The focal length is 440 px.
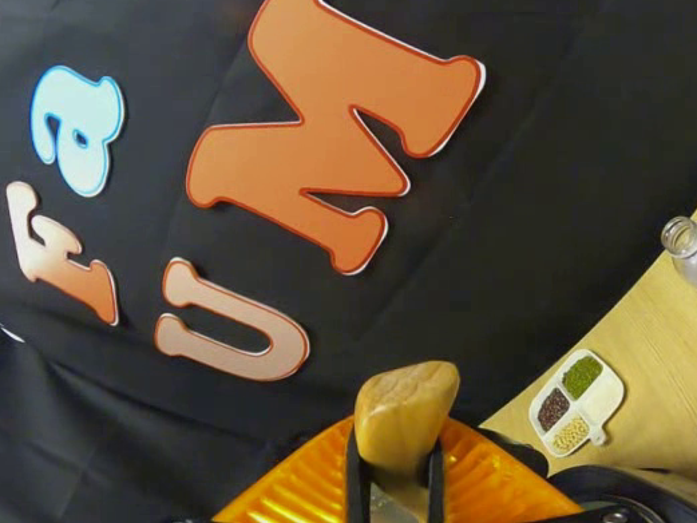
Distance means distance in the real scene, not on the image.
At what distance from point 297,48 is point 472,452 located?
515 millimetres

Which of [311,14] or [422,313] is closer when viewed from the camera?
[311,14]

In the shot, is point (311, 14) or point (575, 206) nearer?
point (311, 14)

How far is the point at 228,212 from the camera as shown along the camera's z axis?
602 mm

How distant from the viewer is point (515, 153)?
499 mm

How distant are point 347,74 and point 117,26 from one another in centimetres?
37.6

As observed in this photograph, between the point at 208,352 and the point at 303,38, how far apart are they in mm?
653

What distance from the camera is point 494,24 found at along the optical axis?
41.8 cm

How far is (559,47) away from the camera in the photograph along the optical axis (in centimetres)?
41.7

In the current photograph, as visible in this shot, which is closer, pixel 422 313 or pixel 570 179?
pixel 570 179

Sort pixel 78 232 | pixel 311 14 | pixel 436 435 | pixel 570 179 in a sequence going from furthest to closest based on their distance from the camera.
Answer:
pixel 78 232 > pixel 570 179 > pixel 311 14 > pixel 436 435

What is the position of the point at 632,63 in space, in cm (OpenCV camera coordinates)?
(36.0, -28.2, 40.5)

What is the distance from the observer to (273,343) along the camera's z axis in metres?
0.745

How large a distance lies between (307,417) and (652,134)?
2.944ft

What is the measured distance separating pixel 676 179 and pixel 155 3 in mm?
801

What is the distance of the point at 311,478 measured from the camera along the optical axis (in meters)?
0.100

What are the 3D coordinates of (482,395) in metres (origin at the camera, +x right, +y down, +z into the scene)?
(0.242, 0.288, 0.740)

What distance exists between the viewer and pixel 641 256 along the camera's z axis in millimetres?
542

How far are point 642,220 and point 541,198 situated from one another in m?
0.171

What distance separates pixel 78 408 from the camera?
0.831 metres

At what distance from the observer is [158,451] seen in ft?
2.711

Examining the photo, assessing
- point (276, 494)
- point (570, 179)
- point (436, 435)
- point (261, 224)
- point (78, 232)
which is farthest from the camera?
point (78, 232)

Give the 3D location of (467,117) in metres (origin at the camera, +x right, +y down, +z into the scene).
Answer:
(0.145, -0.200, 0.485)
